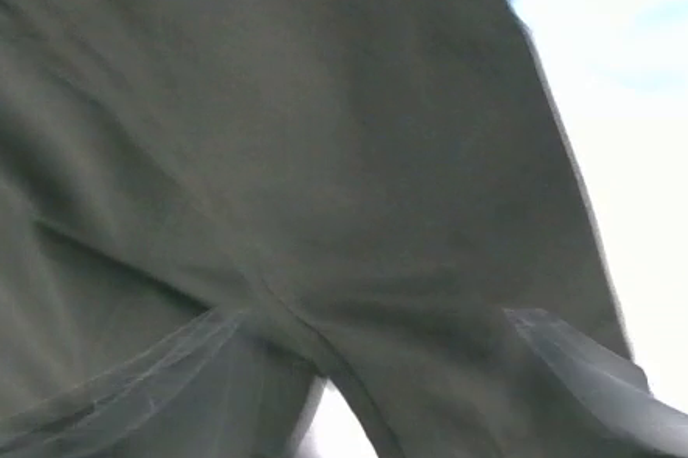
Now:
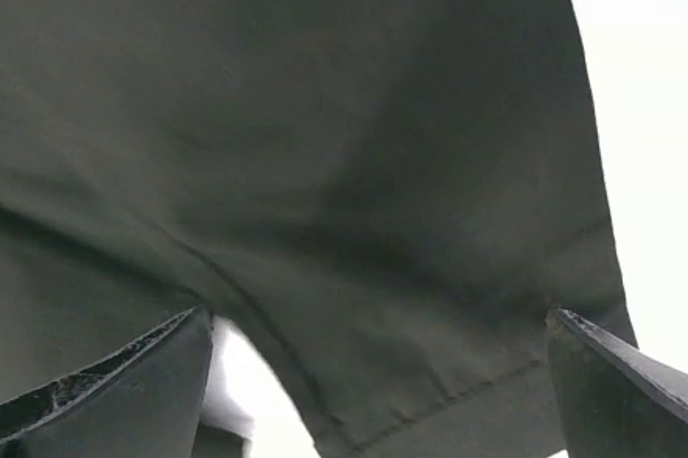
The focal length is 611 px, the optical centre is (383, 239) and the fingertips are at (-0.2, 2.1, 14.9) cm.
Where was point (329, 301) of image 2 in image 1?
[404, 369]
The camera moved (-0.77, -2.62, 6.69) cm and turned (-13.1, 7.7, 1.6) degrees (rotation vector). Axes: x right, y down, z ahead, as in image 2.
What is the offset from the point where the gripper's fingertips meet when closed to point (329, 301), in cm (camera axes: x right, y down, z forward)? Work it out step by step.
Same point in image 1: (404, 369)
Lens distortion: small
With the camera's turn undone = (404, 369) rotated by (13.1, -7.7, -1.6) degrees = (323, 228)
Parallax in y = 228 - 301 = -73 px
Pixels from centre = 228 - 239 = -11 px
Depth = (focal length × move down - pixels from centre × move ahead) / parallax = (611 × (-2.62) - (-11) × 6.69) / (-73) = (-1600.82 - (-73.59)) / (-73) = -1527.23 / (-73) = 20.9 cm
Right of the camera = (x - centre x) × depth / focal length = (329 - 383) × 20.9 / 611 = -1.8 cm
Down from the camera = (y - centre y) × depth / focal length = (301 - 239) × 20.9 / 611 = 2.1 cm
From the fingertips = (right, down, depth) - fingertips = (-1.8, 2.1, 20.9) - (-0.2, 2.1, 14.9) = (-1.6, 0.0, 6.0) cm
If I closed now, would that point be between the fingertips? no
